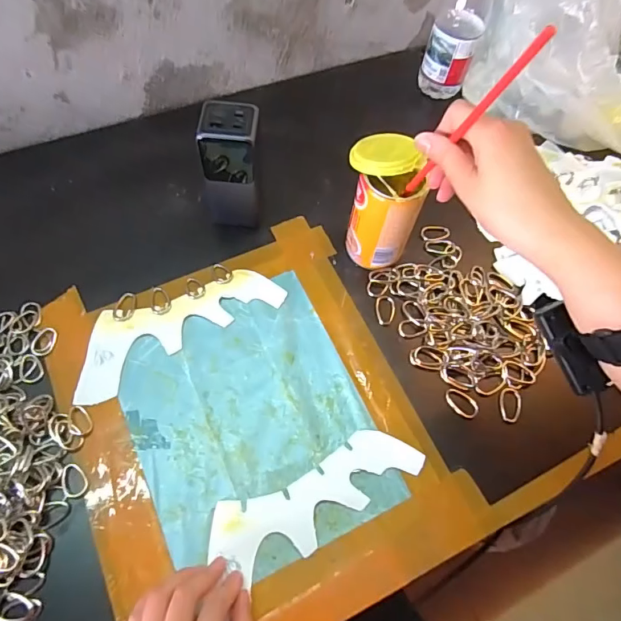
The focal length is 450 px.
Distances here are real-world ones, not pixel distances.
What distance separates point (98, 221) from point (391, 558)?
0.453m

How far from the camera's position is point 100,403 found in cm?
41.7

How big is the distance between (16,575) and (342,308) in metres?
0.356

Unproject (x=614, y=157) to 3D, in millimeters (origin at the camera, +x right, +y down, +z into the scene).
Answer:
(371, -187, 550)

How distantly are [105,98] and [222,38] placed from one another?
0.525ft

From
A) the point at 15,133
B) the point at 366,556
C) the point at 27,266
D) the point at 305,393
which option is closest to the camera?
the point at 366,556

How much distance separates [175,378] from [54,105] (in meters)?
0.364

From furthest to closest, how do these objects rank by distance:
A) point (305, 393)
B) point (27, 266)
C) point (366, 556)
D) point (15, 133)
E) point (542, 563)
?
1. point (542, 563)
2. point (15, 133)
3. point (27, 266)
4. point (305, 393)
5. point (366, 556)

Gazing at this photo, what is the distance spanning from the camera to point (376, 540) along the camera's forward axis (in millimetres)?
379

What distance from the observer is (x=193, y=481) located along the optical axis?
1.286ft

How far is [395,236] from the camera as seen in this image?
451 mm

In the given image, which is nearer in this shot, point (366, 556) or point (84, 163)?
point (366, 556)

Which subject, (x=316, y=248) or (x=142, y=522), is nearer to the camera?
(x=142, y=522)

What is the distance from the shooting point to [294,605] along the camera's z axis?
1.171ft

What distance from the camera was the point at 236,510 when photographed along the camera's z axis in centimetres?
37.9

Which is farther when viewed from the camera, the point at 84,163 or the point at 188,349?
the point at 84,163

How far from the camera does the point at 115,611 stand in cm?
34.8

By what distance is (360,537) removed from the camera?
0.380 meters

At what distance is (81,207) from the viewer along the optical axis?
0.513 meters

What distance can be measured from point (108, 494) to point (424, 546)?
0.887ft

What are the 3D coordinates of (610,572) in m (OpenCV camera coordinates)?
(0.693, 0.605, 1.042)

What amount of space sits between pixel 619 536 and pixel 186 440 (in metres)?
1.146

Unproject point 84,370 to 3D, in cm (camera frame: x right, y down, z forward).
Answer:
(-21.5, 5.7, 42.8)
